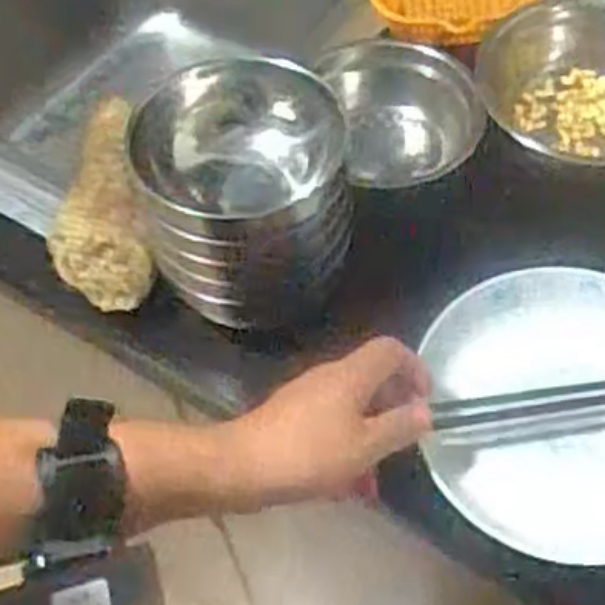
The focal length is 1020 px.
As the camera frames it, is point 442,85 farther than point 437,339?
Yes

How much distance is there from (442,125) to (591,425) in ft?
0.901

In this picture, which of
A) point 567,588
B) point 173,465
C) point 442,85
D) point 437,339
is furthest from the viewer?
point 442,85

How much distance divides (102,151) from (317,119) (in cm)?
17.9

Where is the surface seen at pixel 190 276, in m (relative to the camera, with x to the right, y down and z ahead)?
(-0.068, -0.017, 0.638)

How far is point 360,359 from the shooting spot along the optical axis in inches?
22.43

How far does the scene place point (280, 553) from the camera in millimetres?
1282

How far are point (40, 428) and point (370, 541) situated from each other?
845mm

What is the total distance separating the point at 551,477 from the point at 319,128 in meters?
0.259

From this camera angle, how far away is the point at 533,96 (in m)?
0.796

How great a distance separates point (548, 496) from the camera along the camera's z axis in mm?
627

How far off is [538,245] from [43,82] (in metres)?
0.868

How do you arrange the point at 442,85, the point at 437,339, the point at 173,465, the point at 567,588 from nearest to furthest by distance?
the point at 173,465
the point at 567,588
the point at 437,339
the point at 442,85

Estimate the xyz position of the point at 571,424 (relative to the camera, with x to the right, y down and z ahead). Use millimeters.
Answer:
(169, 76, 628)

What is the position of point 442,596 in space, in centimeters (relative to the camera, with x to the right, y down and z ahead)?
(17.2, 35.7, 125.3)

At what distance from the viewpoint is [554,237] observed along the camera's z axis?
2.214 ft

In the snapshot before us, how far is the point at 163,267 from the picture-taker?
0.649 meters

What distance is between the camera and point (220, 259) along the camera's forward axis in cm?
60.6

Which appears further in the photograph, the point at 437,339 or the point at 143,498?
the point at 437,339

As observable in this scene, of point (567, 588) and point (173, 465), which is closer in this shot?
point (173, 465)

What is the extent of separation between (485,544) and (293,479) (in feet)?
0.451

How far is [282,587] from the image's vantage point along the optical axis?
1296 mm

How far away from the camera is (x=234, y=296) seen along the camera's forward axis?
641 mm
